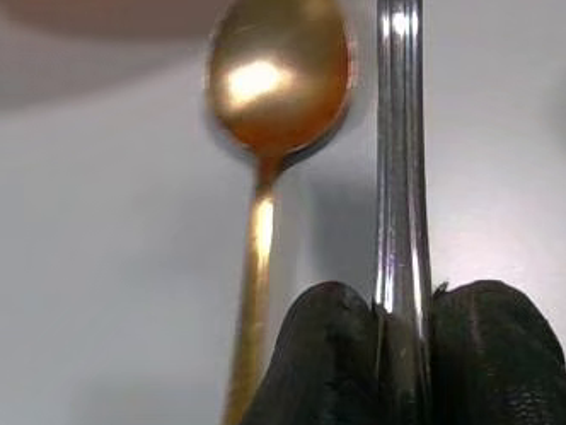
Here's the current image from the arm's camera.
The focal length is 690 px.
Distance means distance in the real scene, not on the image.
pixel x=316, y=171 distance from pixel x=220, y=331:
1.8 inches
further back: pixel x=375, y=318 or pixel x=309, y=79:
pixel x=309, y=79
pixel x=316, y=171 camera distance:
6.8 inches
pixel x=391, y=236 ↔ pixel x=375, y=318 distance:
0.5 inches
